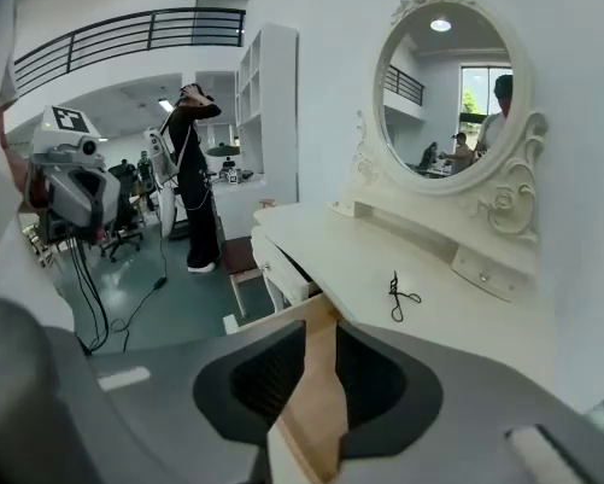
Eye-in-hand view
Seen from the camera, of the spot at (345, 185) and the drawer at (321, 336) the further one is the spot at (345, 185).
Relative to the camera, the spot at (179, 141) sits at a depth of 124.0cm.
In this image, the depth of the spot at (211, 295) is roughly 146.8cm.
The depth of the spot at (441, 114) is 40.3cm.
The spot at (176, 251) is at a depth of 208.5cm.
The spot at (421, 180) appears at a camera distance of 51.0cm.
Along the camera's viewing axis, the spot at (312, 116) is 105.0cm out.
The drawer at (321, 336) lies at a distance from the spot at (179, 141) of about 169.0cm.
